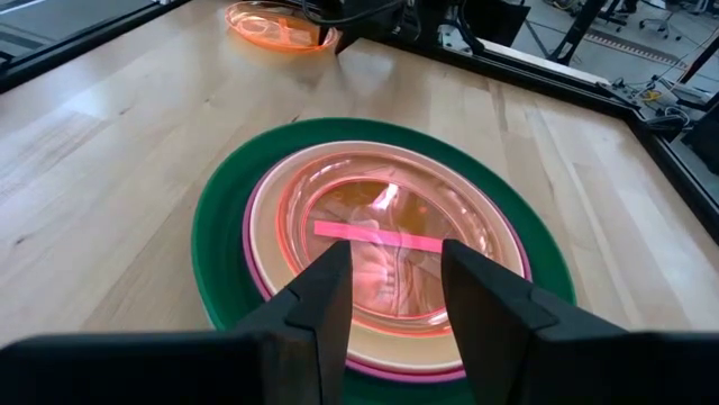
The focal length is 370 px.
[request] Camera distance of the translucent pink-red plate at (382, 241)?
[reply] Around 25.1 cm.
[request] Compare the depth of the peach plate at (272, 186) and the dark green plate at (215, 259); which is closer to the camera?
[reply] The dark green plate.
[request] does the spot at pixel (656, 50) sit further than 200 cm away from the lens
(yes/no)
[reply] Yes.
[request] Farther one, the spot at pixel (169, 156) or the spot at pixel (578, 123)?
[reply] The spot at pixel (578, 123).
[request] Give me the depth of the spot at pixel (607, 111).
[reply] Around 59.8 cm.
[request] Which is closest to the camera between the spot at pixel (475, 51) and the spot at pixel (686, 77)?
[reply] The spot at pixel (475, 51).
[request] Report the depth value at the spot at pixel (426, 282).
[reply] Around 23.7 cm.
